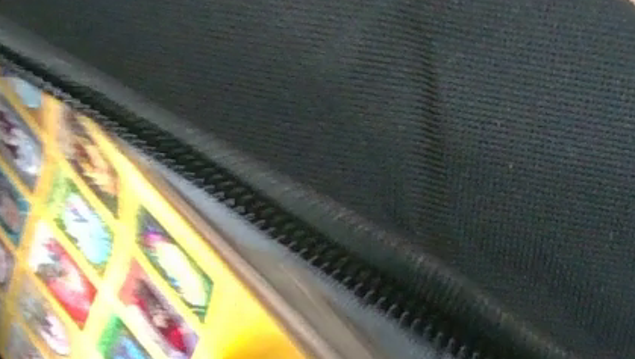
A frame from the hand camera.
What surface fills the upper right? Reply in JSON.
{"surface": "fabric", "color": "black", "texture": "ribbed weave"}
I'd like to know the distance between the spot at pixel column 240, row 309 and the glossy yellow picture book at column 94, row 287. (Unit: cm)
4.9 centimetres.
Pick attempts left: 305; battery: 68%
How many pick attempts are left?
305 pick attempts
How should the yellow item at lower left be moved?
Slide it gently and keep its edge clear of anything that could snag or scratch it.
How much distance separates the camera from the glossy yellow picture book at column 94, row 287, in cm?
16.3 centimetres.
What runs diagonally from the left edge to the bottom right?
It is a zip with dark teeth.
